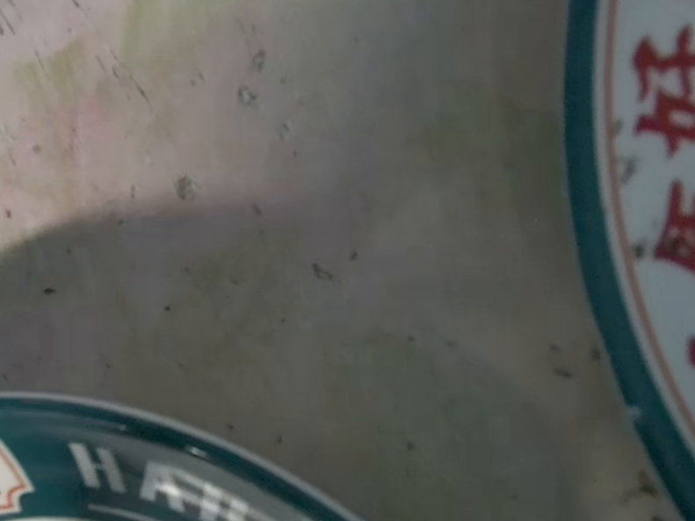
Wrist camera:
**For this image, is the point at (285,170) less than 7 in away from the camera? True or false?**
True

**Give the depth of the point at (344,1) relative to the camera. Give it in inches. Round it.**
Roughly 4 in from the viewpoint.

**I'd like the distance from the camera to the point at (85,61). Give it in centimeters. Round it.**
About 12 cm from the camera.

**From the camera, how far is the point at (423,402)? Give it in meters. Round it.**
Close to 0.10 m.

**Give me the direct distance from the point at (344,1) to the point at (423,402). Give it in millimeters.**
Roughly 62 mm.

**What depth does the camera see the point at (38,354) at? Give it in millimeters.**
The point at (38,354) sits about 125 mm away.

